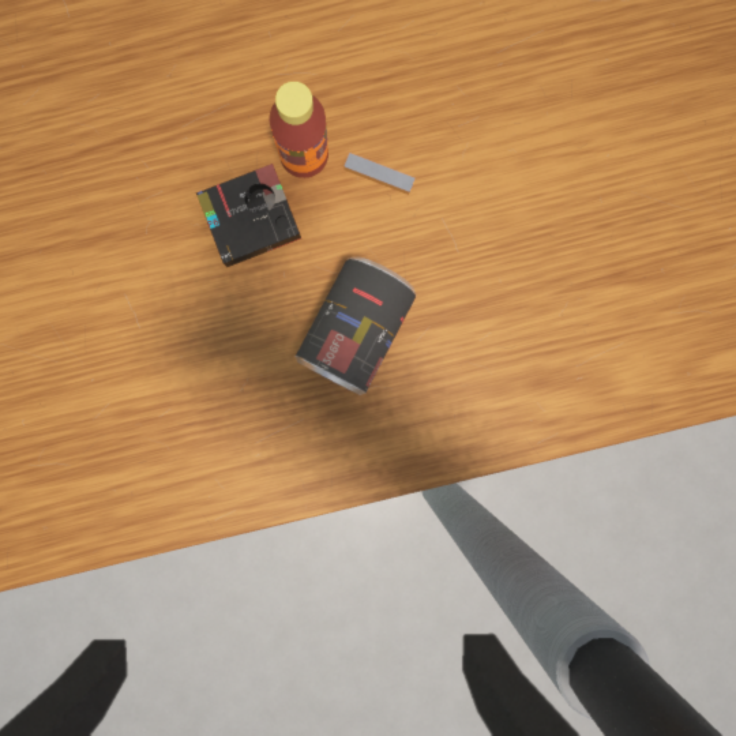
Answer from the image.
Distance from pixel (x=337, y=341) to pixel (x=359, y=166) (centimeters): 19.2 cm
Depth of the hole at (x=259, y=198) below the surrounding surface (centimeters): 1.6 cm
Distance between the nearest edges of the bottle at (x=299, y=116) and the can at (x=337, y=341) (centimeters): 10.0 cm
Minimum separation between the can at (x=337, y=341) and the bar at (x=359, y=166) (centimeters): 9.1 cm
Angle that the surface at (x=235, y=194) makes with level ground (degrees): 0 deg
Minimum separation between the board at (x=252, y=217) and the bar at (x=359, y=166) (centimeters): 6.5 cm
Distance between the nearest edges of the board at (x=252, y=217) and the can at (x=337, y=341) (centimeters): 5.6 cm
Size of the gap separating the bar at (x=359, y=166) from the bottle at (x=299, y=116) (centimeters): 1.9 cm
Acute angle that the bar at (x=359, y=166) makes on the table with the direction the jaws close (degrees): 22 deg
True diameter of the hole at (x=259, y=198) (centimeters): 3.0 cm
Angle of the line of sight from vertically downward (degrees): 3 deg
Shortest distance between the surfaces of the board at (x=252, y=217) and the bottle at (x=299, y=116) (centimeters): 0.9 cm
